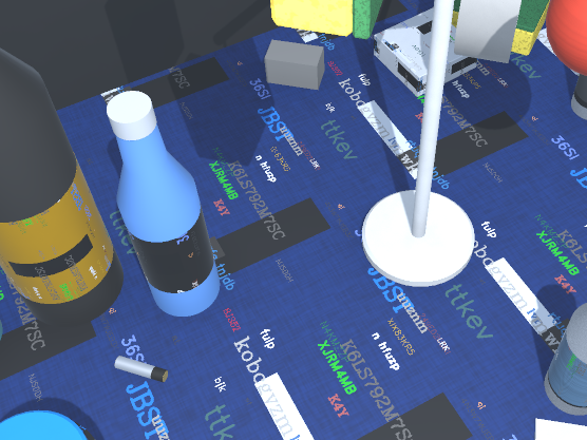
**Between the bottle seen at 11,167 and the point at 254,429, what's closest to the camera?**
The bottle seen at 11,167

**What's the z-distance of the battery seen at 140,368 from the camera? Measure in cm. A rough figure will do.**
Roughly 67 cm

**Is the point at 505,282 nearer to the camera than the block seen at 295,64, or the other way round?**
The point at 505,282

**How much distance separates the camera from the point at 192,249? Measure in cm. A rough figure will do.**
Roughly 64 cm

